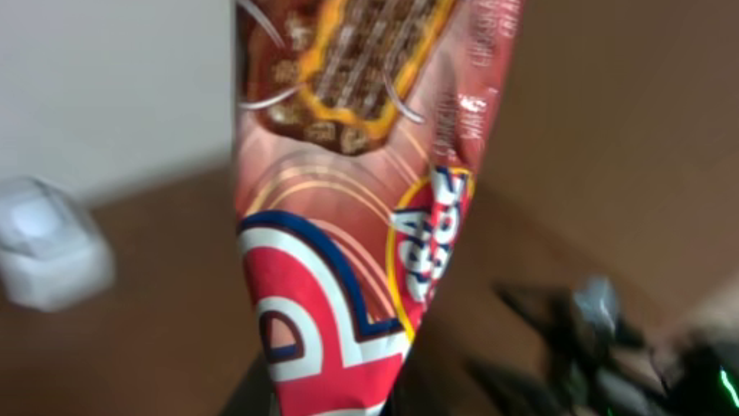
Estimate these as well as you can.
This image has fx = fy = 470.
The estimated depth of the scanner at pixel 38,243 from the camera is 47.2 centimetres.
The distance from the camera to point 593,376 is 42.9 centimetres.
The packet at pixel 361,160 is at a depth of 7.2 centimetres.
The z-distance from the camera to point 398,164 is 7.3 centimetres.
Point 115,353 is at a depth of 48.7 centimetres.
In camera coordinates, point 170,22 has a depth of 57.2 centimetres.
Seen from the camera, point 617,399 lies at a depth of 42.1 centimetres.
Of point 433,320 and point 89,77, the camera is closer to point 89,77.
